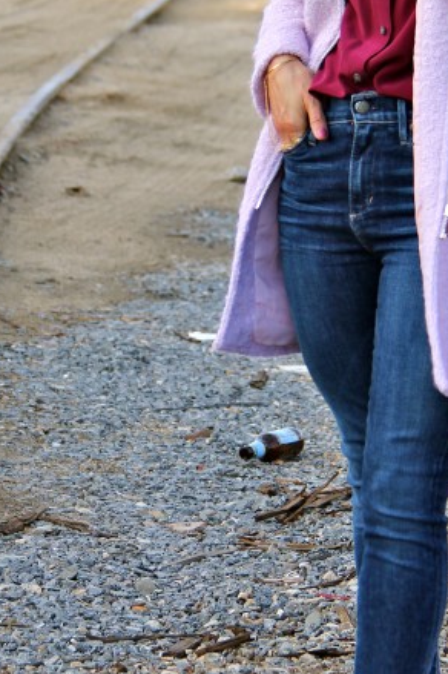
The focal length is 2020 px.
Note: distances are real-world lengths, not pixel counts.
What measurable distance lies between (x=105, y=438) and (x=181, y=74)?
7.26 meters

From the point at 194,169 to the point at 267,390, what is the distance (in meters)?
3.75

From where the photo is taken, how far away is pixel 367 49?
3092 mm

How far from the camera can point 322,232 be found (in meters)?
3.18

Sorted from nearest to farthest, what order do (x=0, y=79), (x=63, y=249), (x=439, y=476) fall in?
(x=439, y=476), (x=63, y=249), (x=0, y=79)

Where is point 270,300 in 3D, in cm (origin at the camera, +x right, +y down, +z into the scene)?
(8, -6, 335)

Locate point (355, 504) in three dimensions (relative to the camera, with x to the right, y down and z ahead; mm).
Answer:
(211, 269, 3249)

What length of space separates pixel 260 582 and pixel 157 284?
3.15 metres

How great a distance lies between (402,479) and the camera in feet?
10.1

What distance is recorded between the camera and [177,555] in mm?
4966

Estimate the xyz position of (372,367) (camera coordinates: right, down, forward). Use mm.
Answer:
(233, 48, 3181)

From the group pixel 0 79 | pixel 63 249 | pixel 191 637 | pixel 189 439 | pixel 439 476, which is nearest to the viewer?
pixel 439 476

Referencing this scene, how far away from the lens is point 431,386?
3.05 meters

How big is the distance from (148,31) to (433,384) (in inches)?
470

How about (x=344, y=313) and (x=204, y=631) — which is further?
(x=204, y=631)

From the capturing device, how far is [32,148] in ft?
33.3

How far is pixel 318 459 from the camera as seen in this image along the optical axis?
5815 mm

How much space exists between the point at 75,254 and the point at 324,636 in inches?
155

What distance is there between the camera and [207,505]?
5.35 m

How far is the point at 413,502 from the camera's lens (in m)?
3.09

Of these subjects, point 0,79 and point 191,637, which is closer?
point 191,637

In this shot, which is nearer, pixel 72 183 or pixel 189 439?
pixel 189 439

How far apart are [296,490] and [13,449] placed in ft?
2.72
